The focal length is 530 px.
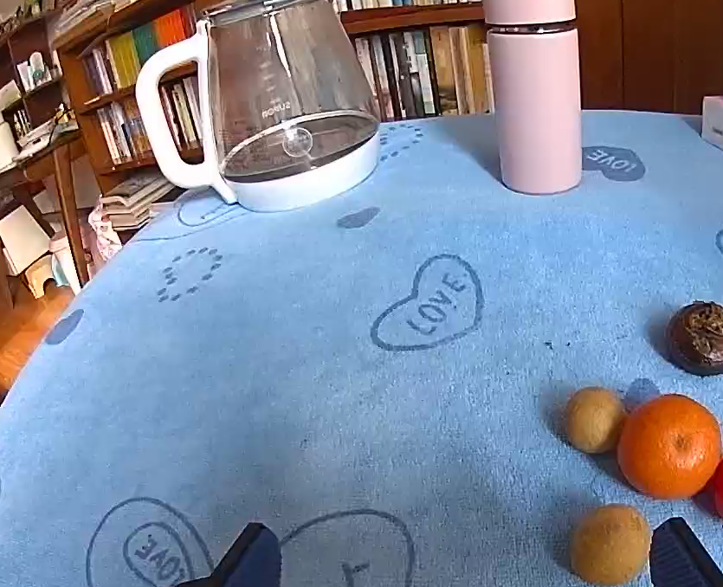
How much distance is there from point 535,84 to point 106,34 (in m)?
1.74

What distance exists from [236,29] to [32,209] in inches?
114.92

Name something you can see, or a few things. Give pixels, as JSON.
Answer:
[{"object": "glass kettle", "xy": [272, 106]}]

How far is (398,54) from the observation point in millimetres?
1155

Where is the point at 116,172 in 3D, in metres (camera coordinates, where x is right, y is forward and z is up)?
(-0.961, 1.888, 0.491)

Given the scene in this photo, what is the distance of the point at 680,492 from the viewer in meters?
0.15

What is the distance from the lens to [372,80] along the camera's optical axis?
4.041 feet

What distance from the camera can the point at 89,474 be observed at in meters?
0.24

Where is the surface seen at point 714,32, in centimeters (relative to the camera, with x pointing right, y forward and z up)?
(72.3, 88.4, 62.1)

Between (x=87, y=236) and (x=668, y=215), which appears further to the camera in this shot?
(x=87, y=236)

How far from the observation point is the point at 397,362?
26.0 centimetres

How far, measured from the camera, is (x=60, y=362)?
0.33 m

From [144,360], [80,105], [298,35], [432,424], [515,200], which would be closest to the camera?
[432,424]

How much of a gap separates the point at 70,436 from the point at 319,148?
0.28 m

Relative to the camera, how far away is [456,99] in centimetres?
113.7

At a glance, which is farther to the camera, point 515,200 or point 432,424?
point 515,200

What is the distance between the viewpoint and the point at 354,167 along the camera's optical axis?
44.5 centimetres

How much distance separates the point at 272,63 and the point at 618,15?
3.165 ft
